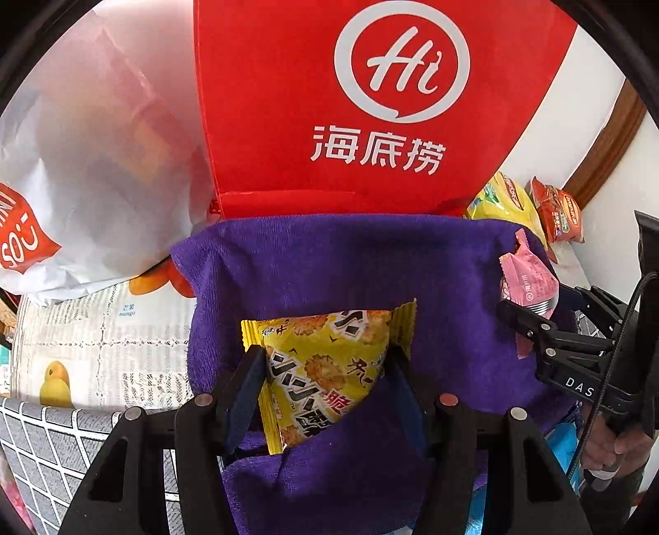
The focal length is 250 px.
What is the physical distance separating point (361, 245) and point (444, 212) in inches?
3.43

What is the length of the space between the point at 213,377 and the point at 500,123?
0.812 ft

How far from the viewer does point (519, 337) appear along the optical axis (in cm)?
14.9

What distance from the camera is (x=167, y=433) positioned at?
0.183 ft

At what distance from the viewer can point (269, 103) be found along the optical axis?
110 mm

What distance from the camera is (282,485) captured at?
0.114 meters

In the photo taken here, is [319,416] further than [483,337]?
No

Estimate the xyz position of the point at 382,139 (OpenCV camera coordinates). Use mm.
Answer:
(37, -94, 141)

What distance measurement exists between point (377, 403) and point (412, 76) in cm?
20.2

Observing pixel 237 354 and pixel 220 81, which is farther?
pixel 237 354

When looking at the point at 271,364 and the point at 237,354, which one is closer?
the point at 271,364

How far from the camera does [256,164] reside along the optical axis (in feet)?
0.480

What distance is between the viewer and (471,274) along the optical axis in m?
0.216

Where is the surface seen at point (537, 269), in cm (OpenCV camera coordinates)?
(16.5, -1.3, 14.5)

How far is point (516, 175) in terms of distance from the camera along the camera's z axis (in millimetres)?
318

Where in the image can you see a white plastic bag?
[83,164]

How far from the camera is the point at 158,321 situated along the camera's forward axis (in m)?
0.158

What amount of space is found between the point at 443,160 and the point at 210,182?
0.187m

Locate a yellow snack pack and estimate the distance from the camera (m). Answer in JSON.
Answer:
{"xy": [325, 366], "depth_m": 0.097}
